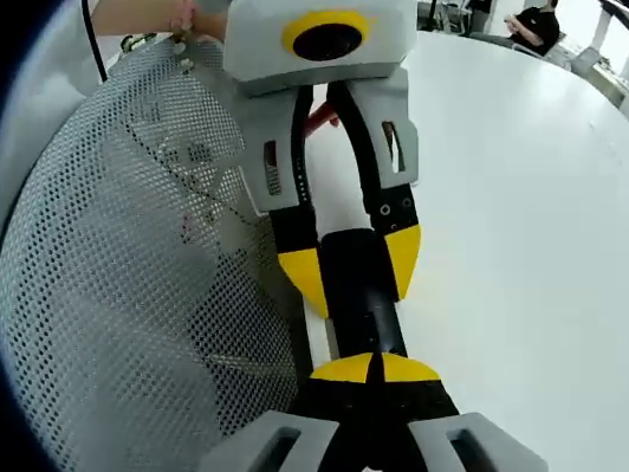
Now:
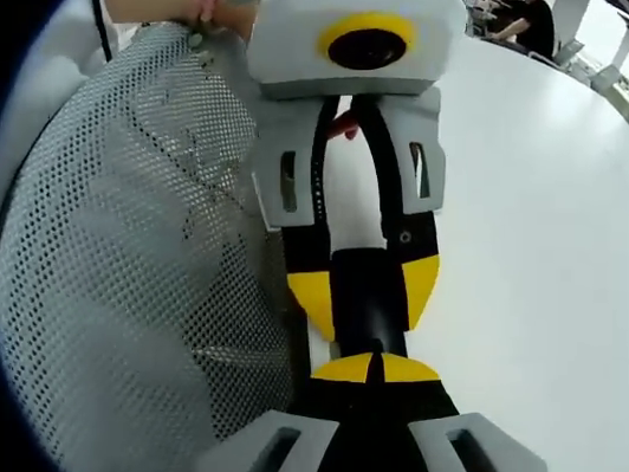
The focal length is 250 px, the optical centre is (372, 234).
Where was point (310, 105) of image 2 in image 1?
[285, 98]
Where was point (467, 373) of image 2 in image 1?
[464, 349]
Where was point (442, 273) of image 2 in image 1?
[430, 252]
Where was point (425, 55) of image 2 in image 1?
[381, 40]
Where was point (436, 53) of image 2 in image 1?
[390, 36]
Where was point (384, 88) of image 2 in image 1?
[351, 74]
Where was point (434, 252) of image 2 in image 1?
[414, 222]
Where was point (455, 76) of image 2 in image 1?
[434, 71]
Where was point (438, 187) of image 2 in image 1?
[412, 161]
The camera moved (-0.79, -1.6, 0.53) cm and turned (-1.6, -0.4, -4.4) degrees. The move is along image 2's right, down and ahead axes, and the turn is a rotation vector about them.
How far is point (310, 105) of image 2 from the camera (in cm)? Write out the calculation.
Match in image 1: (285, 98)
Lens distortion: too large to triangulate
Depth ≈ 9.3 cm
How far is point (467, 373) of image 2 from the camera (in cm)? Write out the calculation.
Match in image 1: (464, 349)
Lens distortion: too large to triangulate
Depth ≈ 13.3 cm
